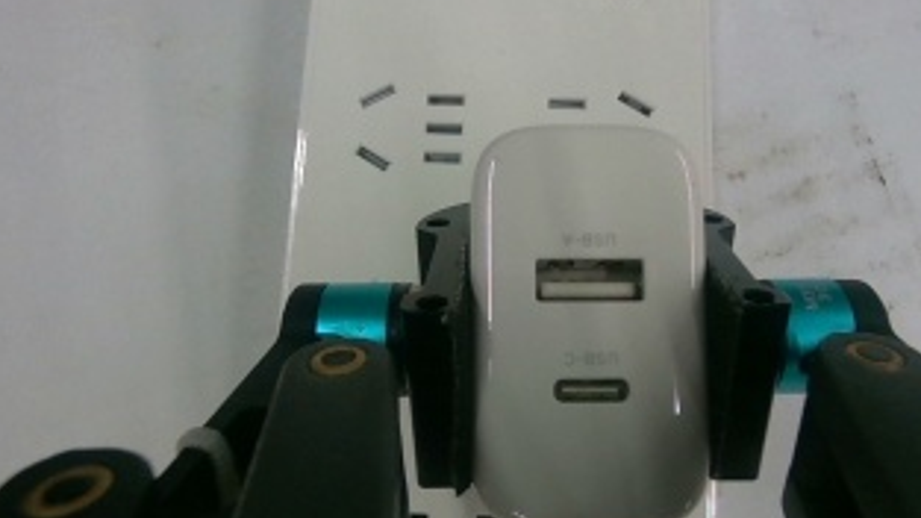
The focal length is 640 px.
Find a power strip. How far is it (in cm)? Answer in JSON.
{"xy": [484, 36], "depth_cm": 13.6}
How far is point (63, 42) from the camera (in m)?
0.168
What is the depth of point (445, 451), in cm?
8.8
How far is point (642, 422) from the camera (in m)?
0.088
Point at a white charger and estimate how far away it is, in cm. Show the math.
Position in the image: (584, 204)
Endpoints: (478, 330), (702, 327)
Span in pixels = √((702 - 478)² + (330 - 327)²) = 224 px
Physical span ≈ 3.2 cm
Depth = focal length × physical span / span in pixels = 640 × 3.2 / 224 = 9.1 cm
